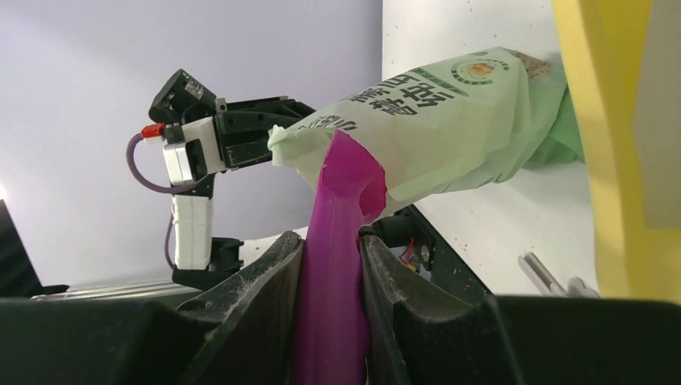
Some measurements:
What's the z-distance of point x=561, y=31 from the camera?

~0.127 m

Camera distance of point x=69, y=262?

~0.897 m

Is point x=295, y=16 more distant from the camera than 0.6 m? Answer yes or no.

yes

Please tell me the depth of point x=161, y=38 as seen from the camera.

~0.739 m

Estimate the camera's range to point x=419, y=342.

~0.053 m

Is point x=479, y=189 further back in the scene than point x=650, y=227? Answer yes or no.

yes

